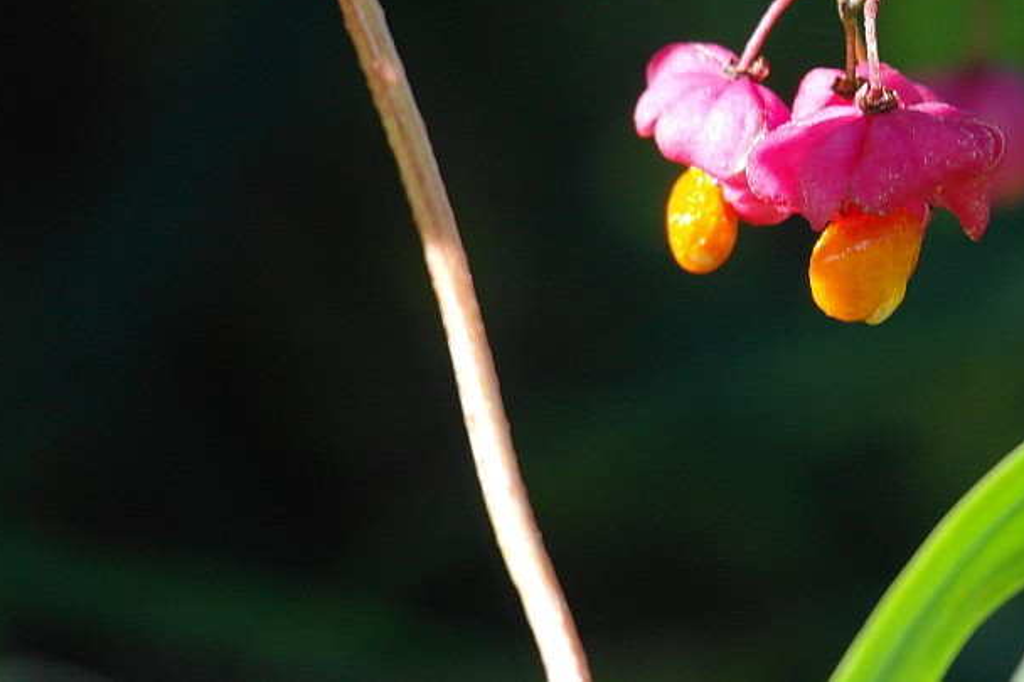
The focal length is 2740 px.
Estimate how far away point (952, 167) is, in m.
0.139
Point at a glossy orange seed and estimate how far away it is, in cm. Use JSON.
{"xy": [864, 265], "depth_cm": 14.0}
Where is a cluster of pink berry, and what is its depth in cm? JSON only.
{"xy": [837, 162], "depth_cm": 13.8}
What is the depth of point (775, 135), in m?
0.139
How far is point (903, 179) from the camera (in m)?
0.138
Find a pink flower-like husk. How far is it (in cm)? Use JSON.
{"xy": [878, 162], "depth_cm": 13.8}
